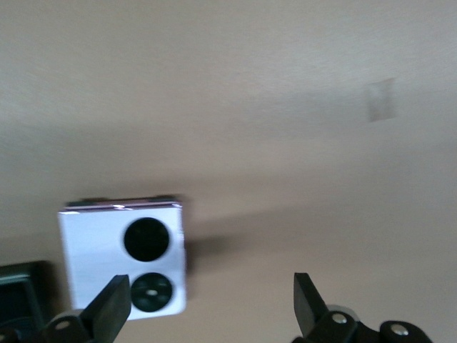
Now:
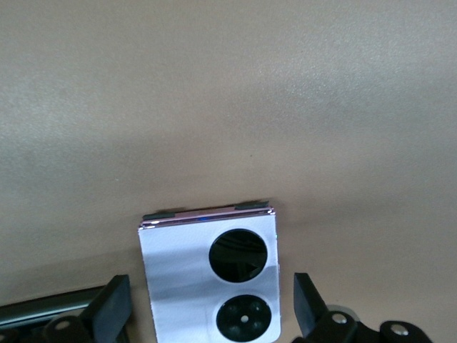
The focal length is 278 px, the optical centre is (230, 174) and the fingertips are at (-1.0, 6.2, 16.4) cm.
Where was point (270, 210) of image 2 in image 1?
[176, 203]
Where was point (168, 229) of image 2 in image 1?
[87, 214]
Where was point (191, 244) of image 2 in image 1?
[106, 228]
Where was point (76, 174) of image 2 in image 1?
[6, 163]
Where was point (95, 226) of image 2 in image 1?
[21, 209]
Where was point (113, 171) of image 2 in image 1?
[41, 163]
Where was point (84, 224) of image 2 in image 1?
[11, 207]
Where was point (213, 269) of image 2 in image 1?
[125, 249]
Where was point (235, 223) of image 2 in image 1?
[144, 212]
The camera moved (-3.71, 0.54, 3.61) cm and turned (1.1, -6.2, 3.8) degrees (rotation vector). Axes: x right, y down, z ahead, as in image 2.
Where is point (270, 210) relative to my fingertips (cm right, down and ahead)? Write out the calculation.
In image 1: (176, 203)
Lens distortion: small
Corrected for the turn = (176, 203) rotated by (-1.1, 6.2, -3.8) degrees = (209, 210)
Shift in x = 209 - 270 = -61 px
Pixels from centre = 209 - 230 = -21 px
Depth = (focal length × move right - pixels from centre × move ahead) / shift = (278 × (-3.71) - (-21) × 3.61) / (-61) = (-1031.38 - (-75.81)) / (-61) = -955.57 / (-61) = 15.7 cm
Right of the camera = (x - centre x) × depth / focal length = (270 - 230) × 15.7 / 278 = 2.3 cm
Down from the camera = (y - centre y) × depth / focal length = (210 - 174) × 15.7 / 278 = 2.0 cm
Offset = (right, down, depth) - fingertips = (2.3, 2.0, 15.7) - (-1.0, 6.2, 16.4) = (3.3, -4.2, -0.7) cm
Between the fingers? no
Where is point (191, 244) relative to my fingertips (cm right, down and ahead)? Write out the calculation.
In image 1: (106, 228)
Lens distortion: small
Corrected for the turn = (106, 228) rotated by (-1.1, 6.2, -3.8) degrees = (144, 238)
Shift in x = 144 - 191 = -47 px
Pixels from centre = 144 - 230 = -86 px
Depth = (focal length × move right - pixels from centre × move ahead) / shift = (278 × (-3.71) - (-86) × 3.61) / (-47) = (-1031.38 - (-310.46)) / (-47) = -720.92 / (-47) = 15.3 cm
Right of the camera = (x - centre x) × depth / focal length = (191 - 230) × 15.3 / 278 = -2.1 cm
Down from the camera = (y - centre y) × depth / focal length = (244 - 174) × 15.3 / 278 = 3.9 cm
Offset = (right, down, depth) - fingertips = (-2.1, 3.9, 15.3) - (-1.0, 6.2, 16.4) = (-1.1, -2.3, -1.1) cm
Between the fingers? no
